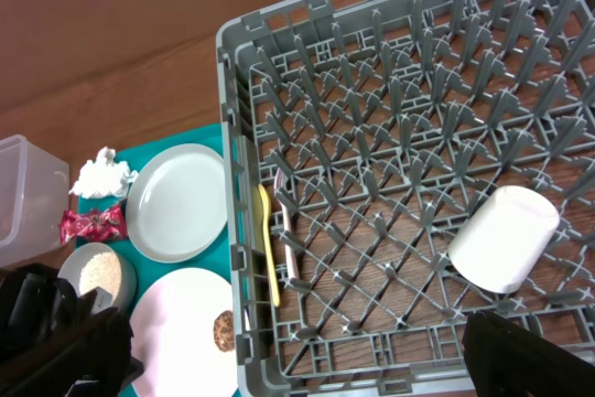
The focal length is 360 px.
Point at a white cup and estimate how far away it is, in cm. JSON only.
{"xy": [499, 243], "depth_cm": 32.7}
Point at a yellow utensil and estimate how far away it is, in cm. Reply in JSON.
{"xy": [261, 189], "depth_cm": 47.8}
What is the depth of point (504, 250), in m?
0.326
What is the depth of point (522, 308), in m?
0.373
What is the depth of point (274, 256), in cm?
46.0
